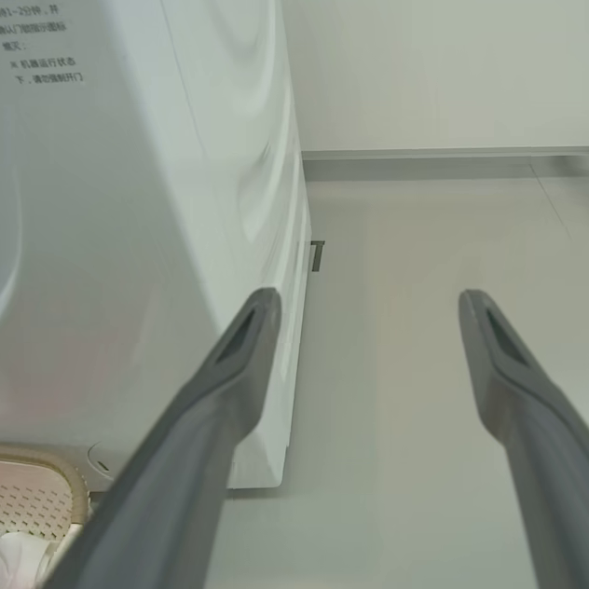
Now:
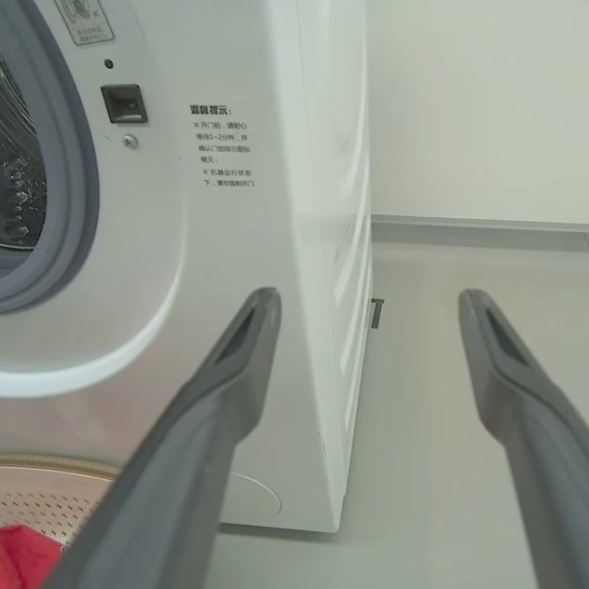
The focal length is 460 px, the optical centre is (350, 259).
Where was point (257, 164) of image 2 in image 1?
[80, 47]
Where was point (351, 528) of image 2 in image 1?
[295, 480]
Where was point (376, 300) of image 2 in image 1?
[316, 242]
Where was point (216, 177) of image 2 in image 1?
[30, 71]
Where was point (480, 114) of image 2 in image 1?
[413, 30]
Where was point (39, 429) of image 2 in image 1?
out of view
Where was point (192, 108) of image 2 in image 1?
out of view
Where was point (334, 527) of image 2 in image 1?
[276, 482]
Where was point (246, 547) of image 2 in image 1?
hidden
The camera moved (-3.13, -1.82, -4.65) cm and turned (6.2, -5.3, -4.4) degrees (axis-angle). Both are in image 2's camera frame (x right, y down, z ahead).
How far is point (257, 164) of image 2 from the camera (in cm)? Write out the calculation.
In image 1: (80, 47)
Lens distortion: small
Corrected for the turn = (80, 47) rotated by (-6.2, 5.3, 4.4) degrees = (158, 96)
Parallax in x = 158 - 257 = -99 px
Pixels from centre = 158 - 350 = -192 px
Depth = (focal length × move right - pixels from centre × move ahead) / parallax = (460 × (-3.13) - (-192) × (-4.65)) / (-99) = (-1439.8 - 892.8) / (-99) = -2332.6 / (-99) = 23.6 cm
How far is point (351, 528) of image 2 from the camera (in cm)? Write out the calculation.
In image 1: (295, 480)
Lens distortion: small
Corrected for the turn = (295, 480) rotated by (-6.2, 5.3, 4.4) degrees = (316, 539)
Parallax in x = 316 - 351 = -35 px
Pixels from centre = 316 - 350 = -34 px
Depth = (focal length × move right - pixels from centre × move ahead) / parallax = (460 × (-3.13) - (-34) × (-4.65)) / (-35) = (-1439.8 - 158.1) / (-35) = -1597.9 / (-35) = 45.7 cm
